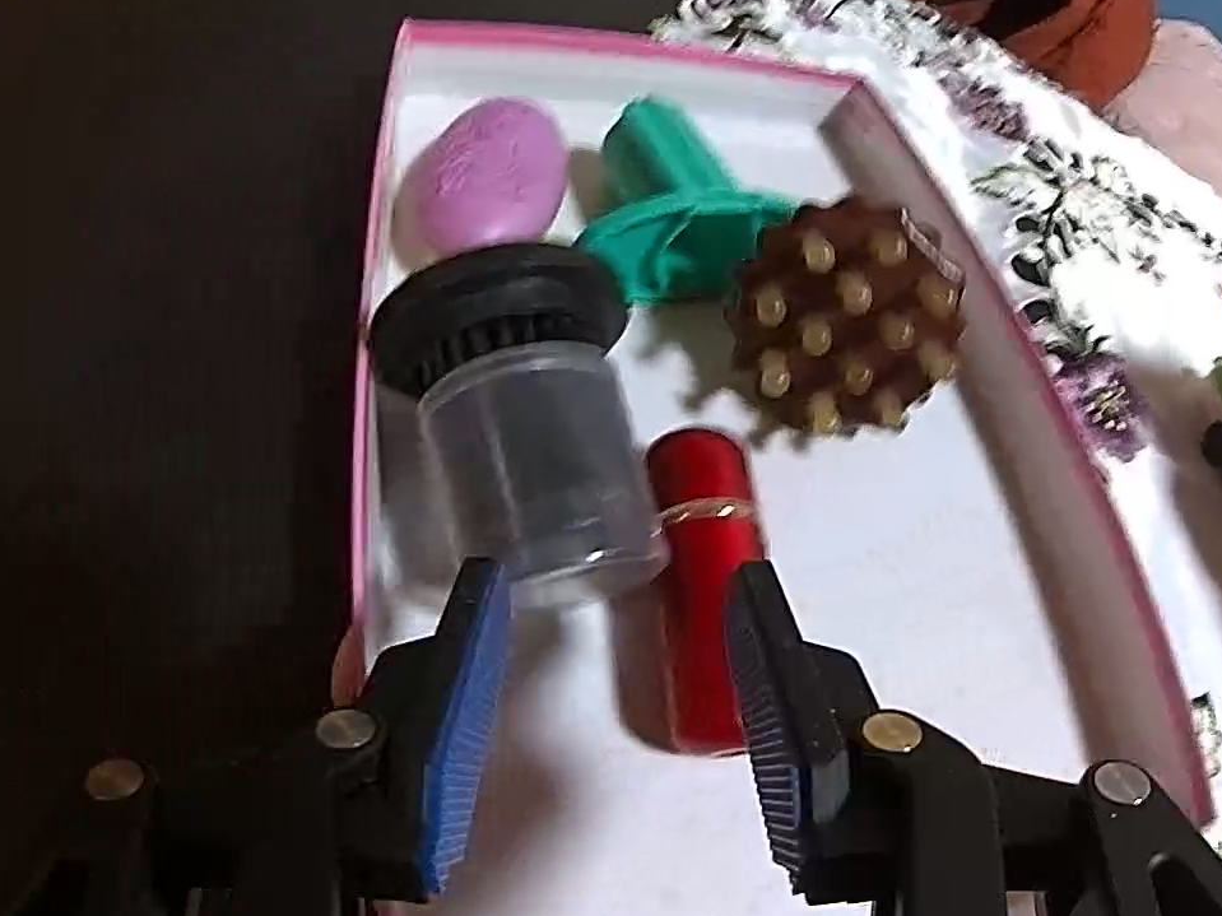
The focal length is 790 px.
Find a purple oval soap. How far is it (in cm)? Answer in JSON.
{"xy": [487, 177], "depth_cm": 21.4}
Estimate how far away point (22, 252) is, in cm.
19.4
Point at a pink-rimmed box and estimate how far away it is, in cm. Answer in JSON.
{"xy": [1067, 432], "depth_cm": 20.3}
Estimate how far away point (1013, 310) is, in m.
0.227
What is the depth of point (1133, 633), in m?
0.170
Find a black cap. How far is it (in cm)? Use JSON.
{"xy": [501, 305], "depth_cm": 15.8}
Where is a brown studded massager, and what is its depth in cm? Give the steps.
Position in the image: (844, 317)
Opposite edges: (834, 204), (857, 430)
Apparent size = √((857 - 834)² + (430 - 204)²) = 227 px
Real size ≈ 5.9 cm
Distance = focal length · real size / apparent size = 790 · 5.9 / 227 = 20.5 cm
